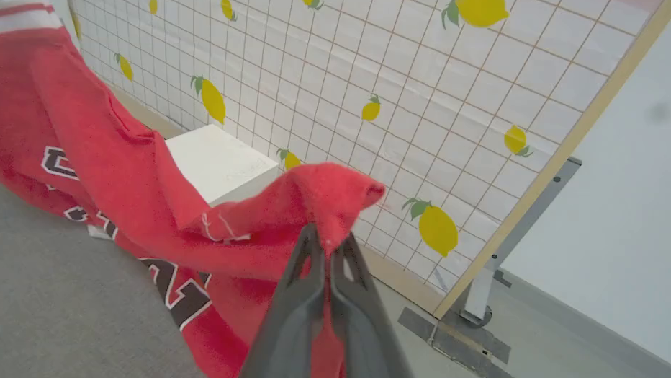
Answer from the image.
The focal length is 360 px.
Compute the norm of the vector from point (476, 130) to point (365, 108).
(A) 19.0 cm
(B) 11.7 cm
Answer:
A
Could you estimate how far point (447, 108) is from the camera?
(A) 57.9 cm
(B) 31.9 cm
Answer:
A
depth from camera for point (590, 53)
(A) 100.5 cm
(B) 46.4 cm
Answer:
B
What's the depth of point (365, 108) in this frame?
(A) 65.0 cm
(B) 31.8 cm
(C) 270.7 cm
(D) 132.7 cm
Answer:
A
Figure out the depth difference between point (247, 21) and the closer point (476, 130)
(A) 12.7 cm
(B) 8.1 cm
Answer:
A
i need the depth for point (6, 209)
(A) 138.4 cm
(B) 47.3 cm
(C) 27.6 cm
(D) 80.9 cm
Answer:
C
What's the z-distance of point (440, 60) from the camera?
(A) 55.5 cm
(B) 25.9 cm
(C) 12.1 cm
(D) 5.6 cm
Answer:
A
